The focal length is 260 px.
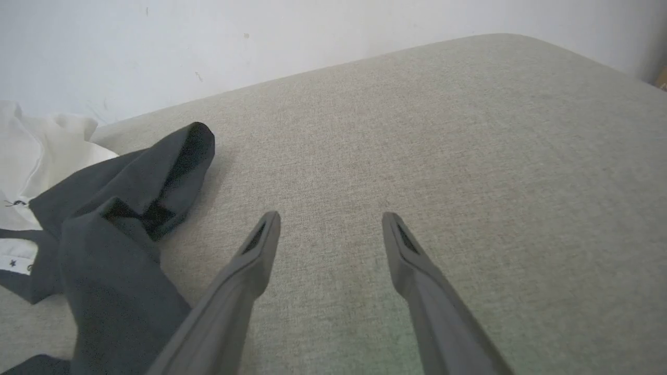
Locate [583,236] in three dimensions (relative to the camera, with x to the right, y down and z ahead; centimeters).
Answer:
(12.6, 2.5, 12.3)

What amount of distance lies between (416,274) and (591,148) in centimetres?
17.5

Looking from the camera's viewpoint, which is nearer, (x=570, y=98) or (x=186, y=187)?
(x=186, y=187)

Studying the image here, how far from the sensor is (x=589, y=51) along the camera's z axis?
20.28 inches

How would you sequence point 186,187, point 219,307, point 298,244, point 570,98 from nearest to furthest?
1. point 219,307
2. point 298,244
3. point 186,187
4. point 570,98

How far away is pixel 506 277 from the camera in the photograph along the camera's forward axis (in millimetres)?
117

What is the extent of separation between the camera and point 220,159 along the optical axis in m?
0.222

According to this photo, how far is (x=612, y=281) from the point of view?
10.7 cm

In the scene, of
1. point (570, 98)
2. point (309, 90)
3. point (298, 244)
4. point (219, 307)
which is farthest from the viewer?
point (309, 90)

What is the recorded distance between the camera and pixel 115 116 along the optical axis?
0.557 m

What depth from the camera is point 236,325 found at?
2.67 inches

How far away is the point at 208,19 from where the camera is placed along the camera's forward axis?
44.2 centimetres

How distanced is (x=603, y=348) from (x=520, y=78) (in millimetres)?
232

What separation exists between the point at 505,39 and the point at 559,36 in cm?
30.2

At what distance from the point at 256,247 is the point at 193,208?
0.123m

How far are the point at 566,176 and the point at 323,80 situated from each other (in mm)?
251

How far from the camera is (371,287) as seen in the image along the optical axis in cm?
12.7

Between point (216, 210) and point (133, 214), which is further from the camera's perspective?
point (216, 210)

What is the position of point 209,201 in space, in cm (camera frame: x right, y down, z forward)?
(-8.7, 1.1, 18.6)

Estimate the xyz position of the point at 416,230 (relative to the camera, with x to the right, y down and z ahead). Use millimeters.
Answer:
(47, 24, 142)

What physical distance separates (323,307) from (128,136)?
12.80 inches

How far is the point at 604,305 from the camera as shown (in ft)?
0.335

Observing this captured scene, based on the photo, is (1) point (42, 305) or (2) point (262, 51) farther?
(2) point (262, 51)
